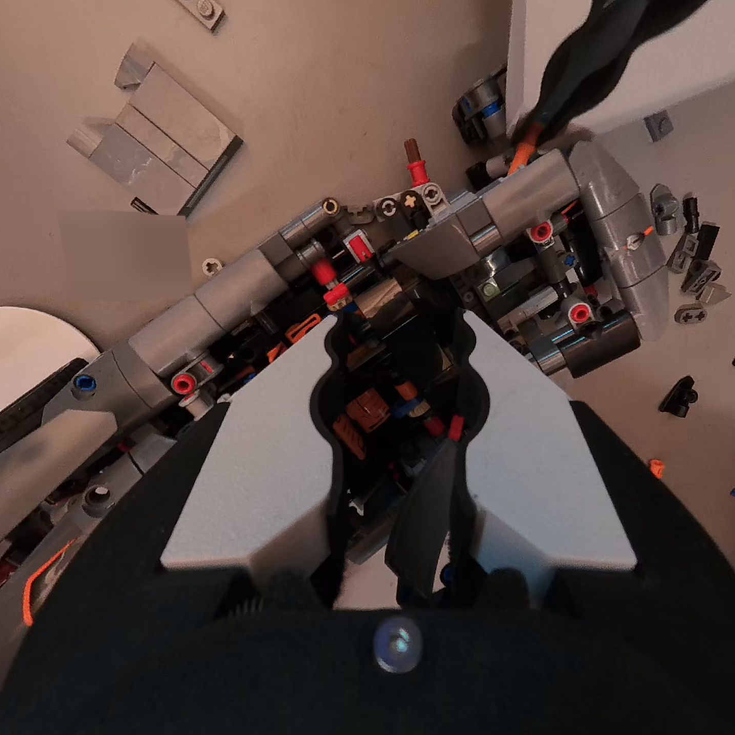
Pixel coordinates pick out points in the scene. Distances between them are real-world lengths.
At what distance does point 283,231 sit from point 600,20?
113 millimetres

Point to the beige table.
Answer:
(362, 81)

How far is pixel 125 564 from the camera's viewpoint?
6.6cm

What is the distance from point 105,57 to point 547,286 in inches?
6.75

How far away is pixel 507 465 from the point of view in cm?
7.5

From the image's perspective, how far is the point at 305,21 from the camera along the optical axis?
0.477ft

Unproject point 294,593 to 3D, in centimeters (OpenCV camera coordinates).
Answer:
(-1.0, 3.1, 5.9)

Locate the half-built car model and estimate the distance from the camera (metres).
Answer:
[441, 250], 0.123 metres

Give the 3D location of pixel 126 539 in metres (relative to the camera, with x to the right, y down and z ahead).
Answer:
(-0.037, 0.027, 0.069)

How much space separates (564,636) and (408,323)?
0.346 ft

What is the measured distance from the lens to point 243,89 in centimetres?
15.1

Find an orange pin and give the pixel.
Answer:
[520, 152]

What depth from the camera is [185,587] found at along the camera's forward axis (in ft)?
0.203

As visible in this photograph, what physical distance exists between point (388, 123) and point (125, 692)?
17.5 centimetres

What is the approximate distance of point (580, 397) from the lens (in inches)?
8.26

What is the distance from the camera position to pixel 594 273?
13.2cm

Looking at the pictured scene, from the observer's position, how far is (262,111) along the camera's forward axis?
0.506 ft
